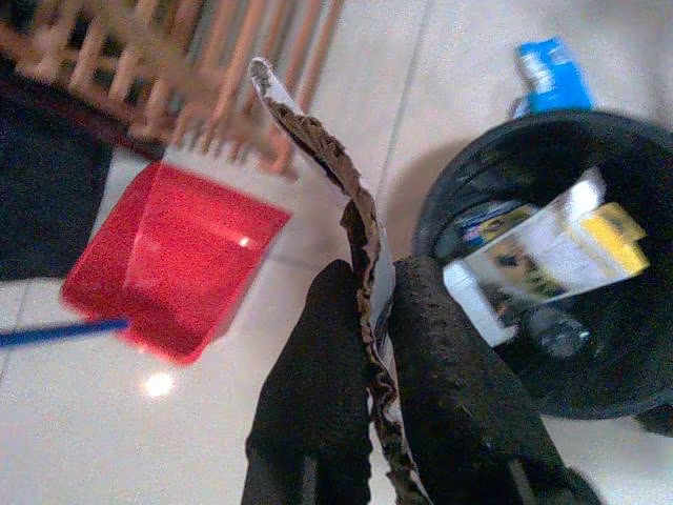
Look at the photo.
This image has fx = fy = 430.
Tell me how far into the scene the surface at (578, 72) sits, measured from the camera. In centimeters, please. A rough figure will do. Digits only. -> 56
Tell me how far into the scene the surface at (231, 376) sits, measured from the camera. In centimeters, please. A rough figure will do. Digits only. -> 64
Tell me how far into the scene the surface at (133, 242) sits, measured from the camera. In centimeters, please. A rough figure will do. Digits only. -> 67
Tell me how far into the scene the surface at (151, 172) sits, measured from the camera. In centimeters, please. A rough figure will do. Digits only. -> 66
Tell me how far into the scene the surface at (578, 305) sits, measured from the camera. In centimeters, please. A rough figure will do. Digits only. -> 49
Tell me how far into the scene the surface at (355, 105) sits, measured from the camera. In centimeters, please. A rough figure will do. Digits only. -> 63
What's the distance to the surface at (210, 322) from the camera position? In centimeters, please. A rough figure will do. Digits only. -> 64
